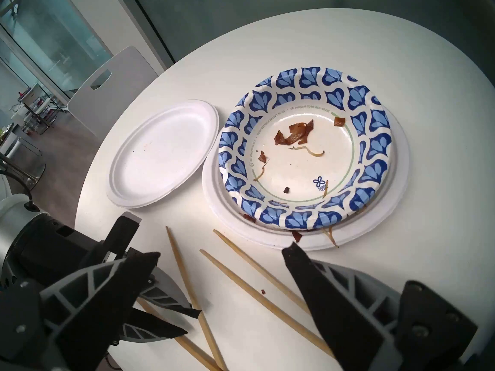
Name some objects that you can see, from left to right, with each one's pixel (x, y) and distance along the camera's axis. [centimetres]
1. white plastic chair: [98, 104], 89.4 cm
2. white plate: [157, 157], 39.9 cm
3. brown food scrap: [279, 139], 26.0 cm
4. blue patterned paper plate: [282, 186], 25.1 cm
5. wooden chopstick: [288, 293], 19.9 cm
6. brown food scrap: [297, 130], 24.9 cm
7. wooden chopstick: [316, 341], 16.8 cm
8. white plate: [386, 199], 18.4 cm

